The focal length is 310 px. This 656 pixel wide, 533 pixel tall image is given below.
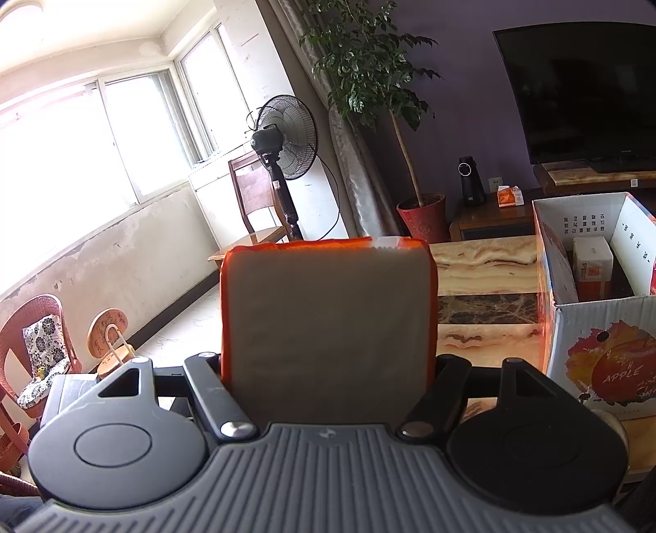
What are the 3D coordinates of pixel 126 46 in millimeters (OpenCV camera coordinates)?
(-1866, -2040, 1781)

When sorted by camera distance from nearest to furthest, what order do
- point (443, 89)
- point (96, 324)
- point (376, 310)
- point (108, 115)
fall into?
point (376, 310), point (96, 324), point (443, 89), point (108, 115)

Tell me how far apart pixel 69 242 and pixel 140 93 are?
151.6 centimetres

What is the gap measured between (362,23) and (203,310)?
2.272 meters

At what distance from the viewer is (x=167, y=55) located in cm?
211.5

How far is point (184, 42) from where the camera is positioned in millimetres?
2017

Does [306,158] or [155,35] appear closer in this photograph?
[306,158]

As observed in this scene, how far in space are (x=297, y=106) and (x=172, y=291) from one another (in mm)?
1900

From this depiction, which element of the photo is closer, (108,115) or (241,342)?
(241,342)

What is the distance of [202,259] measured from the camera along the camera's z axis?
265.6 cm

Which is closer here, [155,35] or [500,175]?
[500,175]

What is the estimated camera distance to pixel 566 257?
0.397 metres

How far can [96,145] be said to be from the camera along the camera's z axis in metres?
1.857

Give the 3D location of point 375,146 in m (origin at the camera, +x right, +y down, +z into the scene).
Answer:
(0.265, -0.691, 1.647)

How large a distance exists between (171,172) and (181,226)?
0.523 meters

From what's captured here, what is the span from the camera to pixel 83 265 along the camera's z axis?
5.869 feet

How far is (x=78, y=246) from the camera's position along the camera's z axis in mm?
1752

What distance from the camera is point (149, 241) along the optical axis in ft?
7.425

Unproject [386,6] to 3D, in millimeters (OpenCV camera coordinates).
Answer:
(224, -1035, 868)

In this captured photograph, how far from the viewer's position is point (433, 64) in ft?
4.358

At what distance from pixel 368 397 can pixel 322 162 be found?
1.560 m

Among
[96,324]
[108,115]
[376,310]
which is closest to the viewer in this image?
[376,310]

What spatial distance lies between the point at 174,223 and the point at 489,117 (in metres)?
2.522
